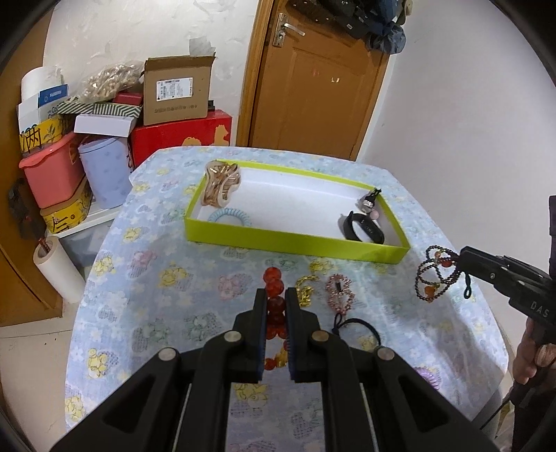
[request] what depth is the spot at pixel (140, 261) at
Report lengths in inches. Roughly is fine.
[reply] 8 inches.
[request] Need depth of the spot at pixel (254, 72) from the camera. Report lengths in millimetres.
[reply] 733 millimetres.
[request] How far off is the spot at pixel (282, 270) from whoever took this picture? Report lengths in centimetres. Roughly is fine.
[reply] 22 centimetres.
